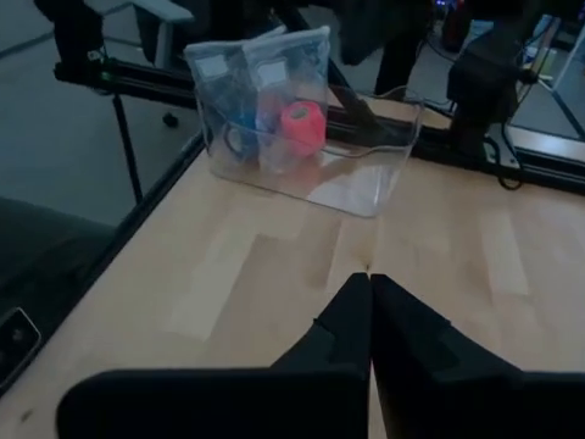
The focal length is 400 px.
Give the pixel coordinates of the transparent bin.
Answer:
(357, 183)

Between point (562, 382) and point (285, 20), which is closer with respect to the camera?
point (562, 382)

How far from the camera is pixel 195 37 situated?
1.509 m

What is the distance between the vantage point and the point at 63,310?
1.139 ft

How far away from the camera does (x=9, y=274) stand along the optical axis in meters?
0.577

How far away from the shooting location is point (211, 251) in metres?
0.418

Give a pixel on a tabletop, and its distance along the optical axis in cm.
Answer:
(523, 281), 41.8 cm

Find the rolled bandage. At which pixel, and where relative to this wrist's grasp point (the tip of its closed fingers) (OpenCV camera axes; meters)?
(301,126), offset (-0.008, -0.139, 0.405)

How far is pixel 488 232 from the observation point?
474 millimetres

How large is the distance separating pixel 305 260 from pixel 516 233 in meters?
0.277

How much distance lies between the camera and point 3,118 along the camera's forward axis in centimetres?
195.3

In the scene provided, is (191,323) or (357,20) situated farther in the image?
(191,323)

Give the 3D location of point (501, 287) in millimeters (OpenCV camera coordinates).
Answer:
(227, 74, 410)

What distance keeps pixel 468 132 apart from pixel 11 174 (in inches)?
69.04

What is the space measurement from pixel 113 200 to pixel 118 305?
1.359 metres

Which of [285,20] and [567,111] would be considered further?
[567,111]

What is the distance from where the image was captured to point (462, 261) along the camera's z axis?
434 millimetres

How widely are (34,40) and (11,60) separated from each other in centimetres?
31.7

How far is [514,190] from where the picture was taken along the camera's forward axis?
54.6 cm

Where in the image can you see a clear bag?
(257, 61)

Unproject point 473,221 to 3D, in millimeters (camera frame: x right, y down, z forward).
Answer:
(232, 2, 488)
